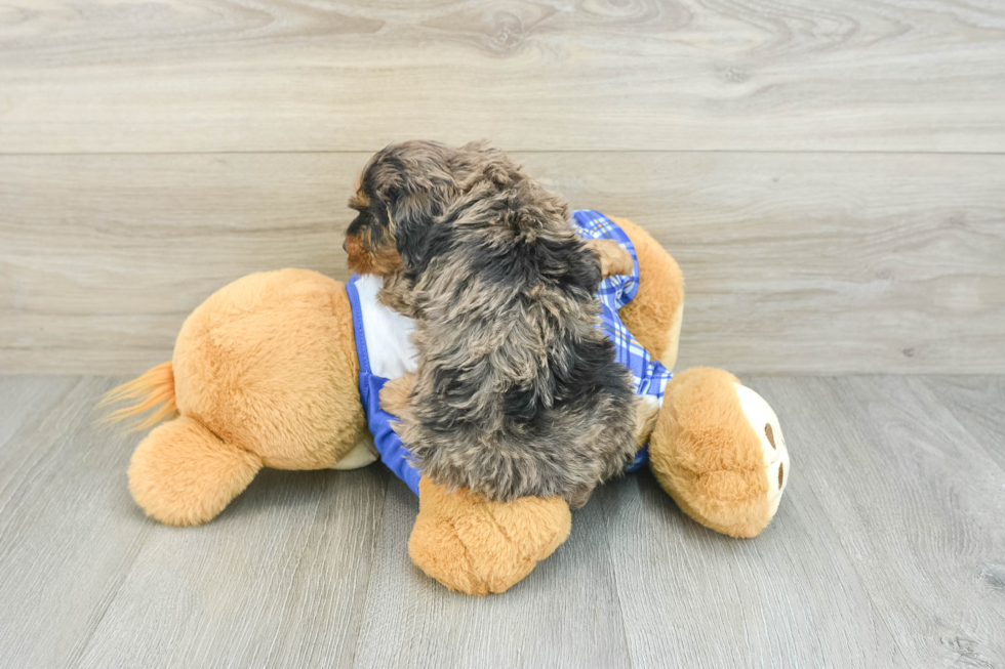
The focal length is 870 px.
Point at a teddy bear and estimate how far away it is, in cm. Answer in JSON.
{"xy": [332, 417], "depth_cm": 58.7}
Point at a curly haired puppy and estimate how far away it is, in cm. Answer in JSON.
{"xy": [493, 323], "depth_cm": 48.5}
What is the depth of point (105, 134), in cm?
68.1
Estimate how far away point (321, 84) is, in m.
0.665
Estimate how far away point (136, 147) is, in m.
0.684
